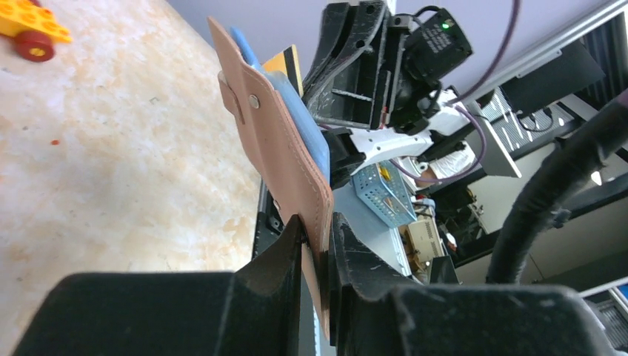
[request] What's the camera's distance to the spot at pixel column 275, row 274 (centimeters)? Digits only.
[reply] 8.0
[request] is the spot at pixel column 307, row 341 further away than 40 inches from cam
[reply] no
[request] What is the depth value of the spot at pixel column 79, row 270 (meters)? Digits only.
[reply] 0.245
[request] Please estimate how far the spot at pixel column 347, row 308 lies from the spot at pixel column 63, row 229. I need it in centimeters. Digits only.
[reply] 27.7
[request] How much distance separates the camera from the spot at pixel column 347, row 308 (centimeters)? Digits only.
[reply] 6.6
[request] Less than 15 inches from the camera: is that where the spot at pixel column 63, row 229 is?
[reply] yes
